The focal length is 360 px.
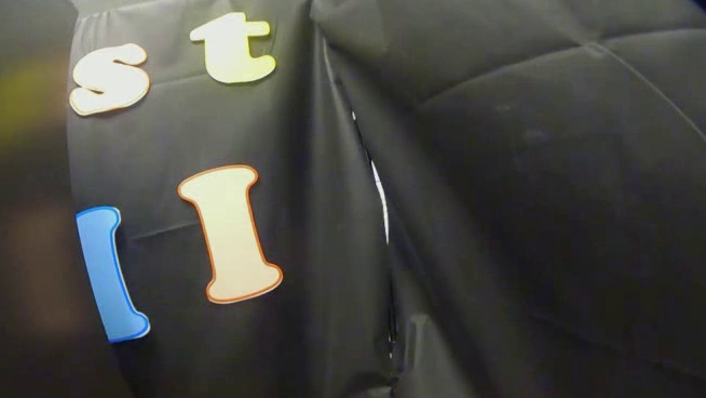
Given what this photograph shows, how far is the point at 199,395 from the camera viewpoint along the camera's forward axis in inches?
23.04

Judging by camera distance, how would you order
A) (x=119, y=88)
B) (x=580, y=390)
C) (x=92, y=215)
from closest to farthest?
(x=580, y=390) → (x=92, y=215) → (x=119, y=88)

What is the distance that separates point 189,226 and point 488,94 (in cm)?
61.5

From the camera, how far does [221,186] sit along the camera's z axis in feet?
2.292

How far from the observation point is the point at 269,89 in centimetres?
80.3

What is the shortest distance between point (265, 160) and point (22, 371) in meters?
0.663

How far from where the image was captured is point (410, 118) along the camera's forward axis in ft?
2.114

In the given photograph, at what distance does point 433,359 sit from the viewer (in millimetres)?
719

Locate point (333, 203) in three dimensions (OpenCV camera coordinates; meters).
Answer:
(-0.047, 0.013, 0.819)

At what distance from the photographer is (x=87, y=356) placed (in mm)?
303

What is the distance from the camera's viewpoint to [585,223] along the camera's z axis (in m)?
0.343

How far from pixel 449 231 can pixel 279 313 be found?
42.0 cm

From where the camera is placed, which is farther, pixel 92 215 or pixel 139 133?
pixel 139 133

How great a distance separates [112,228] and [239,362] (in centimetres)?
42.9

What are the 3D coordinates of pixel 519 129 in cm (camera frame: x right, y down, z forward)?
(21.6, -11.1, 40.8)

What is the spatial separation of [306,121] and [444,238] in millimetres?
462

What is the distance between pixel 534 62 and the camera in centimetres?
35.1

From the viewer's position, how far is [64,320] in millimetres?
281

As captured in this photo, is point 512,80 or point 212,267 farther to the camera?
point 212,267

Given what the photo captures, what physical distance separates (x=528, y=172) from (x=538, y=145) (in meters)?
0.046

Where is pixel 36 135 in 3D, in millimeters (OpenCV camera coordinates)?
(-389, -125, 302)

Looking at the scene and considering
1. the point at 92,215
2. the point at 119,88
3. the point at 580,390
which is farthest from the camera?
the point at 119,88
